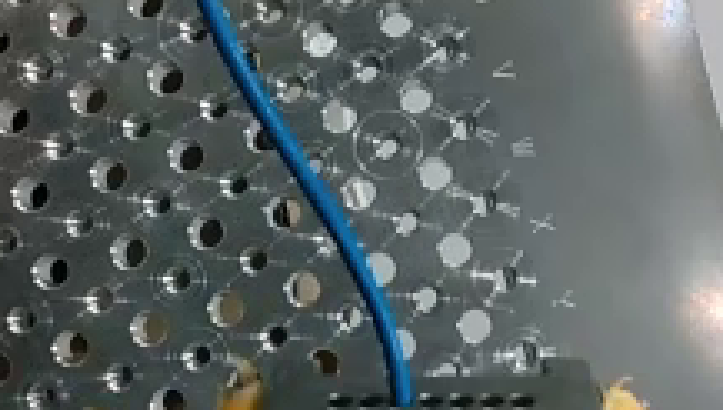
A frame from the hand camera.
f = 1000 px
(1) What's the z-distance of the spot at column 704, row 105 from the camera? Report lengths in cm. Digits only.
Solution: 25
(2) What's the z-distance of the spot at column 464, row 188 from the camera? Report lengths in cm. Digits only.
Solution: 25
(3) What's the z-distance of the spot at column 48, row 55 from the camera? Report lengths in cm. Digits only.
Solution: 26
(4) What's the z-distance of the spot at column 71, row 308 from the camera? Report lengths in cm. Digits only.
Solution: 26
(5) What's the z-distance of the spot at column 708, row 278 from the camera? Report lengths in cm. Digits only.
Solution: 25
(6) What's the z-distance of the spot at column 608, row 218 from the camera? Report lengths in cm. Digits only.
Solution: 25
